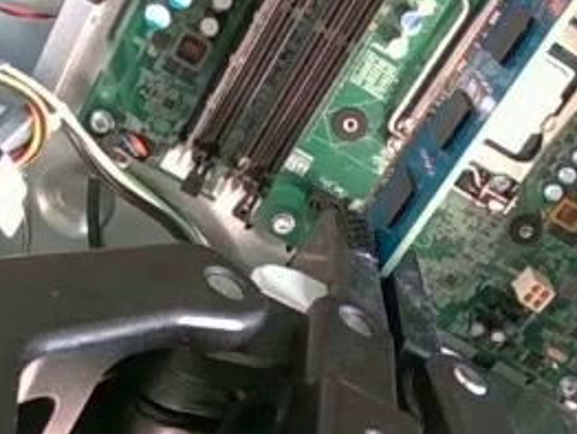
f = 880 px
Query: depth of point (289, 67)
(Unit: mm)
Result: 293
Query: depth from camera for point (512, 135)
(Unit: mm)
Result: 297
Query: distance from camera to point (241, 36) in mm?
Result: 289
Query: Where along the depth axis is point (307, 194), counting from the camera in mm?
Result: 315
